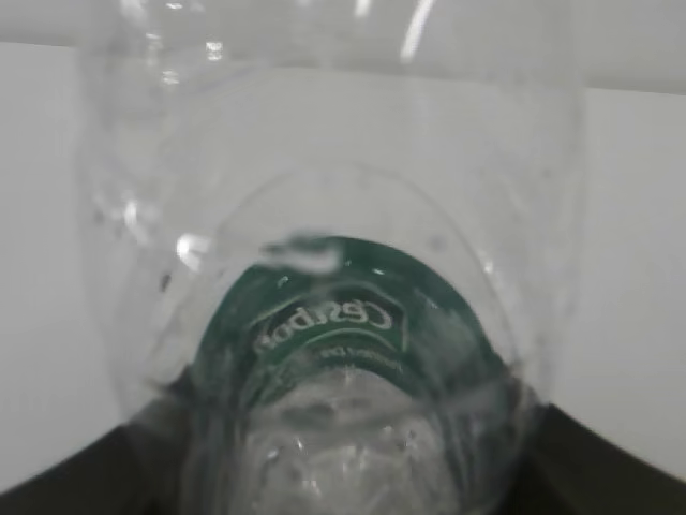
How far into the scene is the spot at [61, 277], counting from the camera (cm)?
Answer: 21.3 centimeters.
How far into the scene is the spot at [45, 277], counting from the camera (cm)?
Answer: 21.3 centimeters.
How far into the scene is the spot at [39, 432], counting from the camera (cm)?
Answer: 16.0 centimeters.
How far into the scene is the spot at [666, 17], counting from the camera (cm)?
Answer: 31.9 centimeters.
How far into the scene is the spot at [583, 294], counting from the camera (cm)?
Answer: 20.4 centimeters.
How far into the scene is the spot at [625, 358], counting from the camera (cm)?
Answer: 18.0 centimeters.
